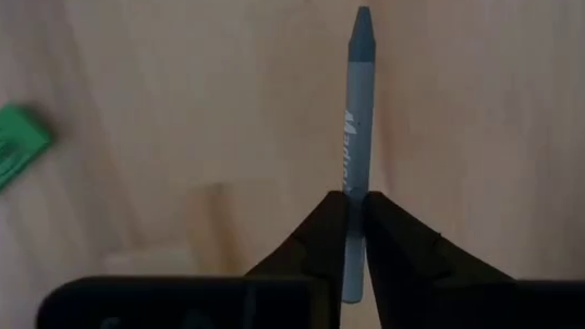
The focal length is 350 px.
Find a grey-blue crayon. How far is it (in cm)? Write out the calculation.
Location: (363, 47)
Edge pixels: (348, 302), (365, 6)
Span in pixels = sqrt((365 - 348)^2 + (302 - 6)^2) = 296 px
True span ≈ 9.2 cm
Distance = focal length * true span / span in pixels = 350 * 9.2 / 296 = 10.9 cm
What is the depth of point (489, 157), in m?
0.157
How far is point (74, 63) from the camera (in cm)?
13.9
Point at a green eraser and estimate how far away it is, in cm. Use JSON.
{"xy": [14, 137], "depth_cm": 14.0}
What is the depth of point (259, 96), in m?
0.145
